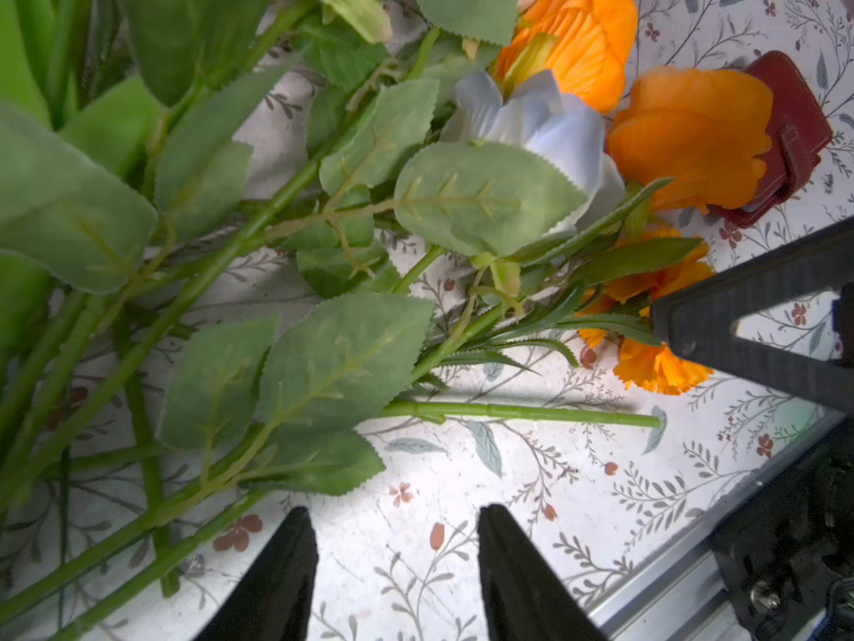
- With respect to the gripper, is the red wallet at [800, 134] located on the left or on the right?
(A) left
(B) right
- (B)
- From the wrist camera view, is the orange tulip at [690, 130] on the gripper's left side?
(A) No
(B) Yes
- (A)
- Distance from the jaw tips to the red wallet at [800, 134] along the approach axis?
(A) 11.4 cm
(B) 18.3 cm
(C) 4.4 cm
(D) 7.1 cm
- (B)
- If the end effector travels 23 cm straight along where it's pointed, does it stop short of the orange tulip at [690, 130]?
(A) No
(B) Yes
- (A)
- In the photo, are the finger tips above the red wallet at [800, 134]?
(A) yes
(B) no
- (B)
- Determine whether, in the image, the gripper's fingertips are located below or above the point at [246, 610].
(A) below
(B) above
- (B)
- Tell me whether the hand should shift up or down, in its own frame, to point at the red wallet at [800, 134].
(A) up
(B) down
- (A)
